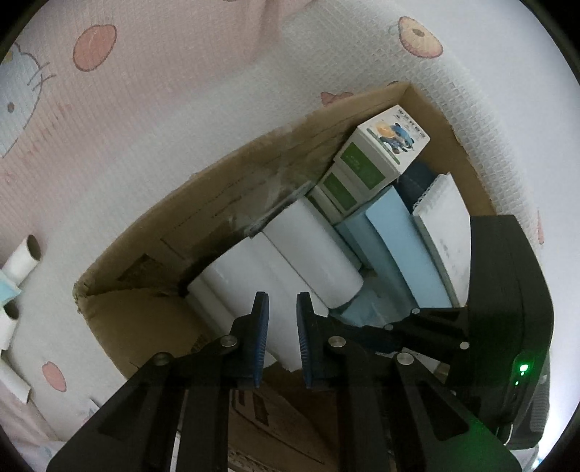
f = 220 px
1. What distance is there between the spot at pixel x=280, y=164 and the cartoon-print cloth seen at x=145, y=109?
0.282 m
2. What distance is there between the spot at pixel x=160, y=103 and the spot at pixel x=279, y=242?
0.287 m
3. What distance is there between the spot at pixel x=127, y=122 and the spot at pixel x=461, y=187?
0.451 m
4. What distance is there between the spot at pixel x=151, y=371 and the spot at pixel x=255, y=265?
0.109 m
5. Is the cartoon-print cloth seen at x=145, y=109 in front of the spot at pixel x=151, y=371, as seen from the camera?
nope
